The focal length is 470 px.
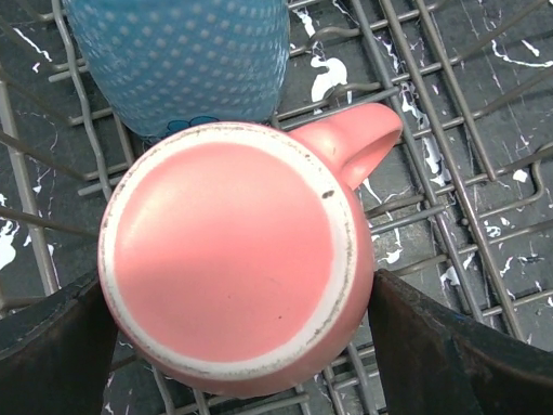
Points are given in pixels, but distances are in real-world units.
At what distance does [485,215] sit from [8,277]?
22.5cm

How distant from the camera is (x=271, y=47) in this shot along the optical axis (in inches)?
6.19

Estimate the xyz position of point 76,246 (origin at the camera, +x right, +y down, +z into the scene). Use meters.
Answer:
(-0.094, 0.018, 0.214)

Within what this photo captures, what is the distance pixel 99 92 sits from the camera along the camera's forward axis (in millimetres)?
226

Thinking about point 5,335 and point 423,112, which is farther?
point 423,112

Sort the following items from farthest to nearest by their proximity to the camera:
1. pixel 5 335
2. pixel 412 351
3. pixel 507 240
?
pixel 507 240 > pixel 412 351 > pixel 5 335

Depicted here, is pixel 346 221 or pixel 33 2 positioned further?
pixel 33 2

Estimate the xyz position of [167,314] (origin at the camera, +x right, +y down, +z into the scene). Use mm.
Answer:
(-24, 23, 99)

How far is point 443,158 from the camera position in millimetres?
225

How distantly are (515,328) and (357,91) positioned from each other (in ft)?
0.42

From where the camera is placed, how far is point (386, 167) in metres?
0.22

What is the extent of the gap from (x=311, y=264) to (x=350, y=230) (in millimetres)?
11

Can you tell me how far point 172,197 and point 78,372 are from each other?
4.8 cm

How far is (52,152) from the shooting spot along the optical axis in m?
0.22

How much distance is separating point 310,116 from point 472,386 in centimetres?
15.9

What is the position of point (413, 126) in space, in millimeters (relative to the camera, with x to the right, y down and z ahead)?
(65, -38, 226)

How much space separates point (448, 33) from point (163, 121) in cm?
15.3

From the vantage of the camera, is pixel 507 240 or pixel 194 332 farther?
pixel 507 240

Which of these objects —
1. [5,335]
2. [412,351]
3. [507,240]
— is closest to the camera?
[5,335]

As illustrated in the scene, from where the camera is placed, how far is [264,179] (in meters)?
0.10

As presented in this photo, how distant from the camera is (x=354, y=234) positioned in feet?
0.34

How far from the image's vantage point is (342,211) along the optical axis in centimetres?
10.2

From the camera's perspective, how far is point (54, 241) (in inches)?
8.44
